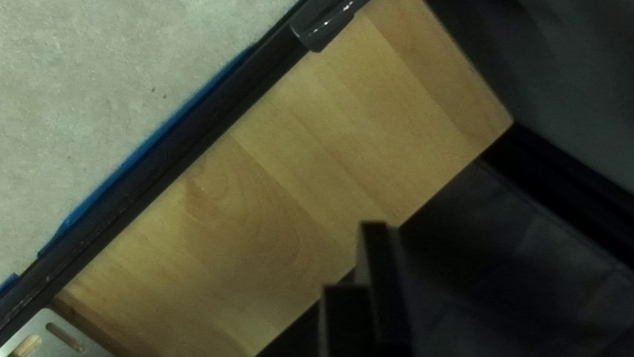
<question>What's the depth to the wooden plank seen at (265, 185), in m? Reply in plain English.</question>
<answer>The distance from the camera to the wooden plank seen at (265, 185) is 0.491 m.</answer>
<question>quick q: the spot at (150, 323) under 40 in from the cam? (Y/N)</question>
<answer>Y</answer>
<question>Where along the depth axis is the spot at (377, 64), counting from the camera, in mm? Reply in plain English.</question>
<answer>The spot at (377, 64) lies at roughly 483 mm from the camera.</answer>
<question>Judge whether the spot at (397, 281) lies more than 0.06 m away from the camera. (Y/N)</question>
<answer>Y</answer>
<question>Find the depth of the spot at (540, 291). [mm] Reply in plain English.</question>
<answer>The spot at (540, 291) sits 674 mm from the camera.</answer>
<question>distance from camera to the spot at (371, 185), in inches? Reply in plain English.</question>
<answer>From where the picture was taken, the spot at (371, 185) is about 20.1 in away.</answer>
